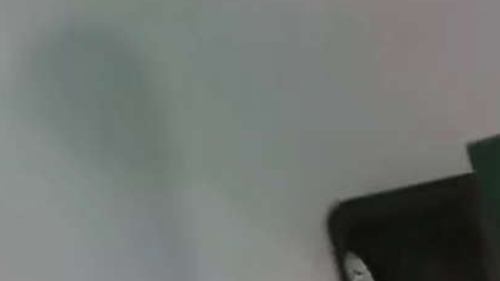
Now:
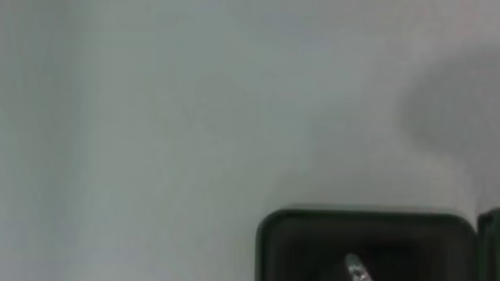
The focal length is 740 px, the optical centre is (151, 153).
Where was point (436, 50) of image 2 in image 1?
[432, 58]
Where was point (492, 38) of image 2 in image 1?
[472, 37]
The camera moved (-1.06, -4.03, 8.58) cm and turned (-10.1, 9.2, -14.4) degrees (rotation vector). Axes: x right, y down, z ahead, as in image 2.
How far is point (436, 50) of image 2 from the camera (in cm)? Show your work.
Match in image 1: (432, 58)
Lens distortion: small
With the camera's turn undone = (432, 58) rotated by (10.1, -9.2, 14.4) degrees = (340, -12)
Parallax in x = 340 - 436 = -96 px
Pixels from centre = 340 - 151 = 189 px
Depth = (focal length · move right - pixels from centre · move ahead) / parallax = (740 · (-1.06) - 189 · 8.58) / (-96) = (-784.4 - 1621.62) / (-96) = -2406.02 / (-96) = 25.1 cm
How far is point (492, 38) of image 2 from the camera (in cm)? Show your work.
Match in image 1: (472, 37)
Lens distortion: too large to triangulate
Depth by eye ≈ 24.7 cm
